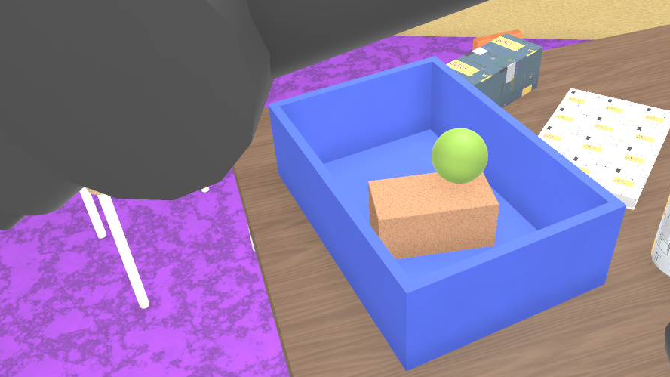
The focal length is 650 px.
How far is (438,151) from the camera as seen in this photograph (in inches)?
30.32

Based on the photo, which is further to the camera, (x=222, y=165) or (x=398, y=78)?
(x=398, y=78)

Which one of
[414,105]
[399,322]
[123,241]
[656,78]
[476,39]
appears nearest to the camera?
[399,322]

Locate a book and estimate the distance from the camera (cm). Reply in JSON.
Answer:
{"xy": [609, 140], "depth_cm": 93.6}

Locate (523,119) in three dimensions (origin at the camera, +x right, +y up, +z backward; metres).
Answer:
(0.295, 0.107, -1.023)

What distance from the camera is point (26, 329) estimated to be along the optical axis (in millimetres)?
1885

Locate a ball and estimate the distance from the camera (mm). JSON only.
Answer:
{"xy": [459, 156], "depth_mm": 755}

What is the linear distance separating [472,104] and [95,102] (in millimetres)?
697

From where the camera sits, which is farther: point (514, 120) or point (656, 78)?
point (656, 78)

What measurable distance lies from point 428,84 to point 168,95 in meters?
0.766

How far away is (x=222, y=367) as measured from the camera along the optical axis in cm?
173.6

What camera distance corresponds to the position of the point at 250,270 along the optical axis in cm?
200.5

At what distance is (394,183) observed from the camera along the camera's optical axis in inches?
31.78

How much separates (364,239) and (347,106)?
30.1 centimetres

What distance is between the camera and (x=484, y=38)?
258.5 centimetres

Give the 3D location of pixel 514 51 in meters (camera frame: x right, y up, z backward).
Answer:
(0.285, 0.217, -1.040)

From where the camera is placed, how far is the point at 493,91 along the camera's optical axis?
1.012 meters

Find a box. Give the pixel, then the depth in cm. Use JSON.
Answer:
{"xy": [432, 214], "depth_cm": 76.3}

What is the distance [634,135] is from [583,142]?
7.6cm

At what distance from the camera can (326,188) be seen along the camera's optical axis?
0.744 m
